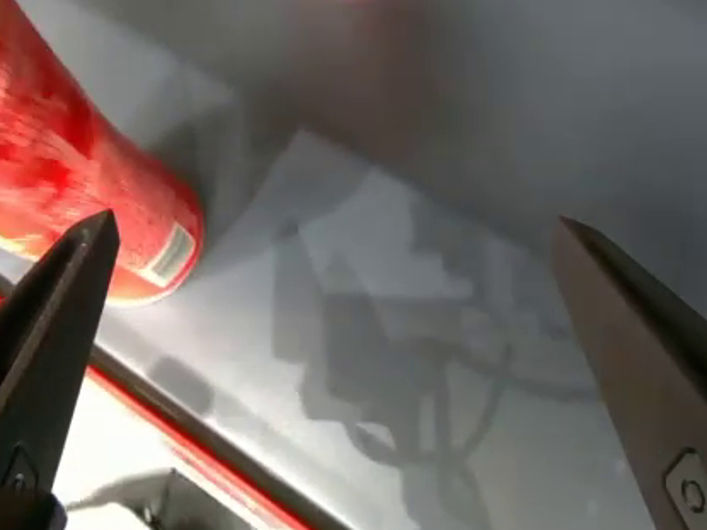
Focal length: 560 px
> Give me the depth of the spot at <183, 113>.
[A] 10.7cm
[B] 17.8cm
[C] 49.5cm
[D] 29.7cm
[D]
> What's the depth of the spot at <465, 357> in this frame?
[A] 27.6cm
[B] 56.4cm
[A]
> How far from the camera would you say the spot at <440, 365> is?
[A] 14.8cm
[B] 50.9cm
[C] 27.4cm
[C]
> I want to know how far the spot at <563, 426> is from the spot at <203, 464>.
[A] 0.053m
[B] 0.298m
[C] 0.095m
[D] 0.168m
[D]
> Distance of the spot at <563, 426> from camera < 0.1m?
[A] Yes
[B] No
[B]
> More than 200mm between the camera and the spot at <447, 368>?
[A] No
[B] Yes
[B]
